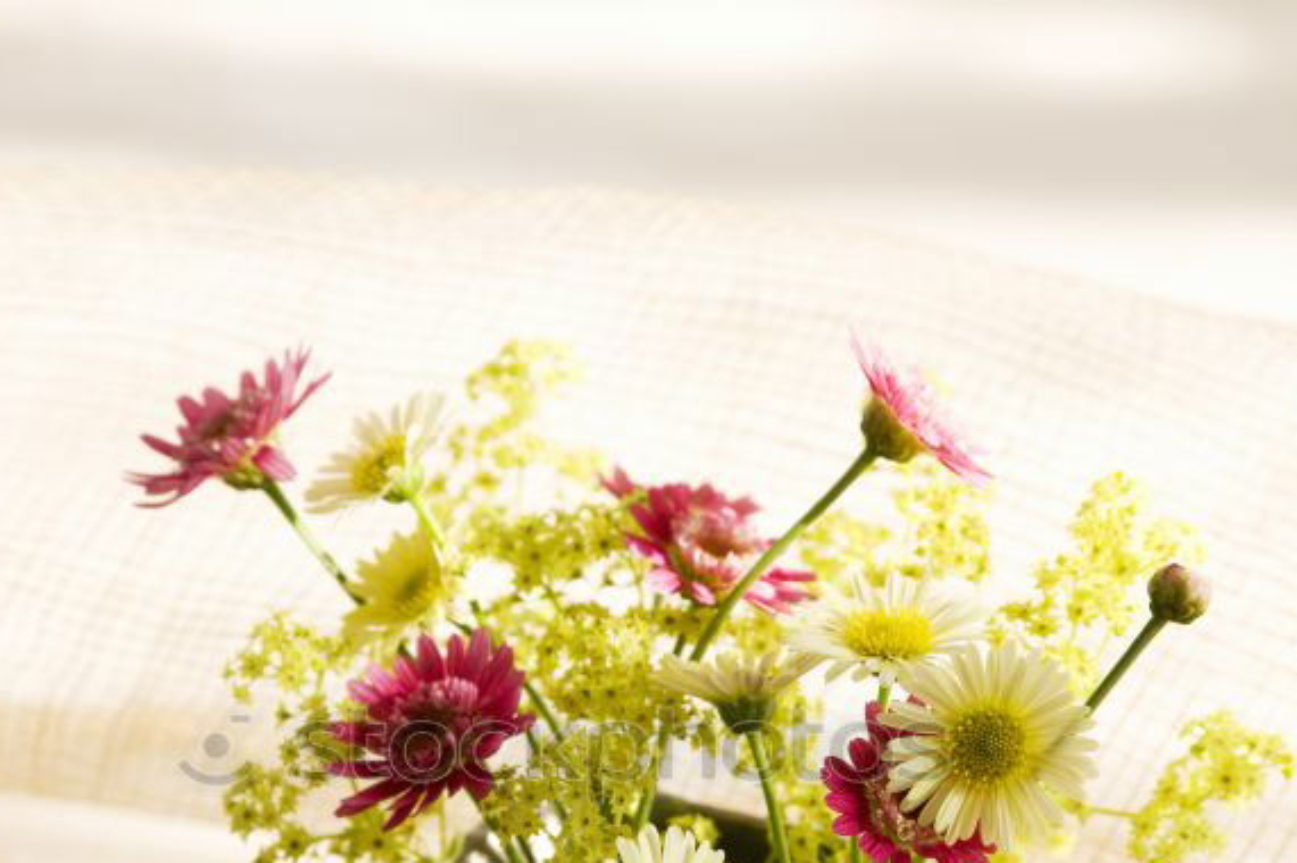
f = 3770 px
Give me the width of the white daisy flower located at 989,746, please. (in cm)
3.0 cm
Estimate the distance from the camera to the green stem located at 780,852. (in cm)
60.3 cm
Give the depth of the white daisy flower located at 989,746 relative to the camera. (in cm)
56.2 cm
